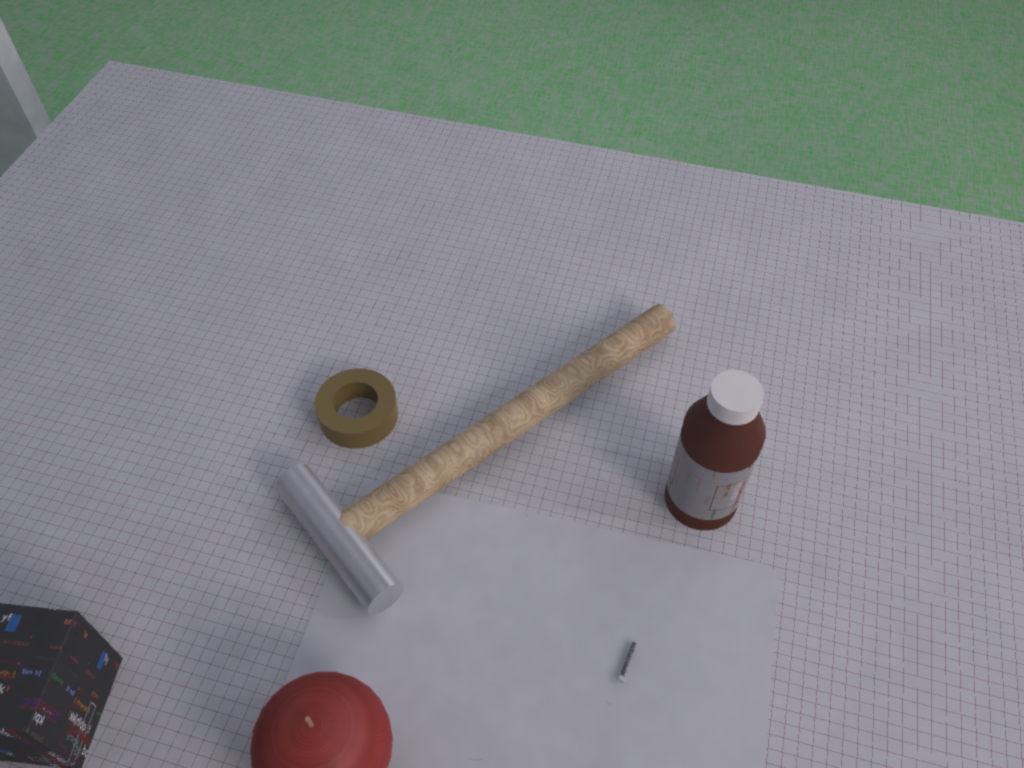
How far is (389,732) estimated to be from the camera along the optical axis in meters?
0.477

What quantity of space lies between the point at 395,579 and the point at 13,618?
0.682 feet

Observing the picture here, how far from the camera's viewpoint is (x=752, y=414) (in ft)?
1.673

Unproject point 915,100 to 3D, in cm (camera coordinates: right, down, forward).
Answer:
(97.3, -68.3, 217.1)

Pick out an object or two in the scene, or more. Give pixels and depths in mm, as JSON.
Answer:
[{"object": "hammer", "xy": [449, 462], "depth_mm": 599}]

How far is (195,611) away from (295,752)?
0.152 m

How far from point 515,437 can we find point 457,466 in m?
0.049

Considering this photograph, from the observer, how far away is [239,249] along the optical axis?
2.472 ft

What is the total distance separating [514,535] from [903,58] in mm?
2157

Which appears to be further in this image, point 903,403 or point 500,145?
point 500,145

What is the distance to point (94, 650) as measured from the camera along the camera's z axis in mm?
508

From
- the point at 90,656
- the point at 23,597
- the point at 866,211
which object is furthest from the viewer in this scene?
the point at 866,211

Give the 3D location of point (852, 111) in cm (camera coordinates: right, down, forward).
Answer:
(81.1, -64.9, 214.4)

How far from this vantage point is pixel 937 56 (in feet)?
7.483

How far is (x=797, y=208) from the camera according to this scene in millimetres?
786

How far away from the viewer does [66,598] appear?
0.567 meters

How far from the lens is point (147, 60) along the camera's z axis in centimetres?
226.1

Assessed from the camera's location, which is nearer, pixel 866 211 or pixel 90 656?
pixel 90 656
